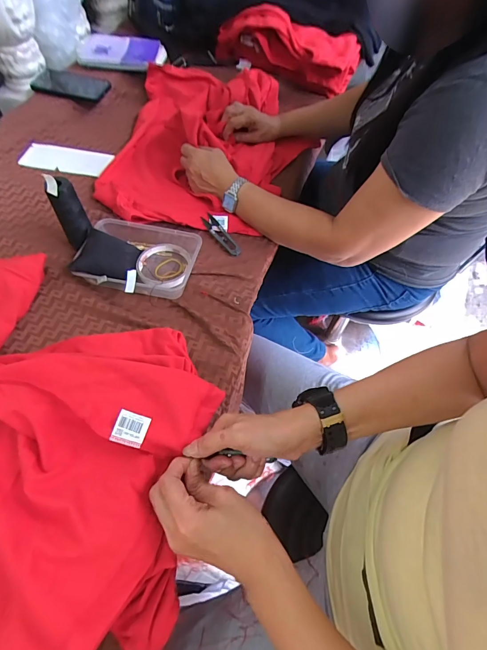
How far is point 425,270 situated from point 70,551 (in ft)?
2.170

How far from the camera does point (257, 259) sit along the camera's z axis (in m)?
0.574

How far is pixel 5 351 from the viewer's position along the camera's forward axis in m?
0.461

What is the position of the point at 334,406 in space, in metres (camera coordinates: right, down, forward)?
(0.093, 0.083, 0.350)

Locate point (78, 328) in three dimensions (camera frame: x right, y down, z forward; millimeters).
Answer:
(-236, 5, 488)

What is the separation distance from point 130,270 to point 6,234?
26.1 centimetres

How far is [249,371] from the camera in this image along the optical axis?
24.92 inches

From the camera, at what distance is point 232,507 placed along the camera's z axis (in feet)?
1.030

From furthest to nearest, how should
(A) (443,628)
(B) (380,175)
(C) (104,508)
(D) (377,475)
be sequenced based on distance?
(B) (380,175)
(D) (377,475)
(C) (104,508)
(A) (443,628)

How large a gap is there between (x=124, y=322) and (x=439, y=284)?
59.3cm

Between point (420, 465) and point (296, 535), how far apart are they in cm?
27.2

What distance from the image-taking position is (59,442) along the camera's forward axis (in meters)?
0.343

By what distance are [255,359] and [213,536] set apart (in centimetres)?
36.0

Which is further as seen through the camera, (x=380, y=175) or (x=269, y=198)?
(x=269, y=198)

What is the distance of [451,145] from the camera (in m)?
0.390

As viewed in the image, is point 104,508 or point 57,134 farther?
point 57,134

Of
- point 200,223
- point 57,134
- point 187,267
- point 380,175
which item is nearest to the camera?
point 380,175

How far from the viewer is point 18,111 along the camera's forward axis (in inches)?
28.09

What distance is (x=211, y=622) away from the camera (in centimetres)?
43.0

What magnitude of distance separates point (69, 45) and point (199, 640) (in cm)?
118.7

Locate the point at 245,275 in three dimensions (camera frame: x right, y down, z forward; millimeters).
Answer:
(3, -79, 550)

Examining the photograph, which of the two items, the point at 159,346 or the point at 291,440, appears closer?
the point at 291,440

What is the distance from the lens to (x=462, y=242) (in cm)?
57.3
